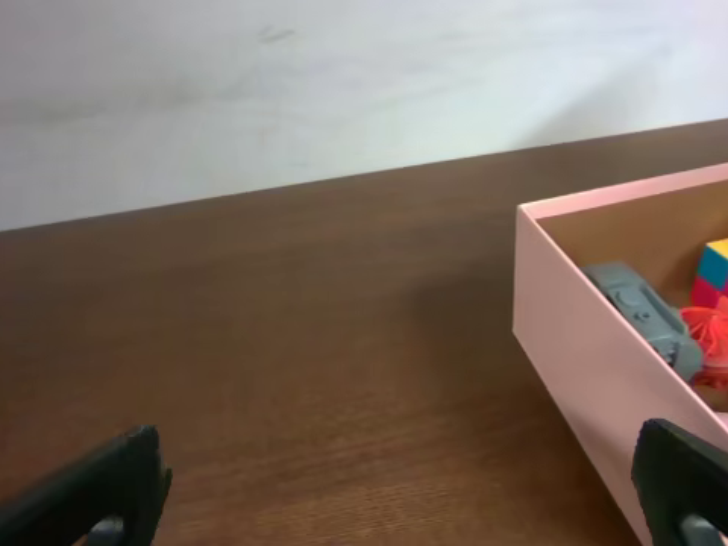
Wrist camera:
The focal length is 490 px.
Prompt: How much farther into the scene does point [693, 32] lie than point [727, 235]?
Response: Point [693, 32] is farther by 20.0 cm.

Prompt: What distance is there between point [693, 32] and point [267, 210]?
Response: Approximately 53.6 cm.

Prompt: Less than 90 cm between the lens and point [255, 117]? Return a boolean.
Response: true

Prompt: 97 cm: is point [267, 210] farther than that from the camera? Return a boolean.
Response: false

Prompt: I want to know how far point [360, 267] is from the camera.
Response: 45.7 cm from the camera.

